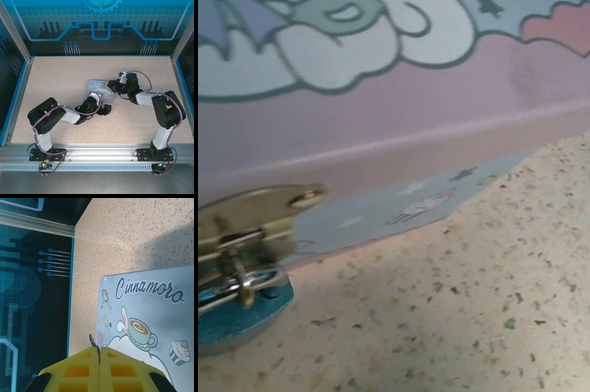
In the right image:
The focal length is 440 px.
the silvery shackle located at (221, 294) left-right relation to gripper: left
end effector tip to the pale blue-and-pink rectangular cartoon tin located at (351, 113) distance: 5.6 centimeters
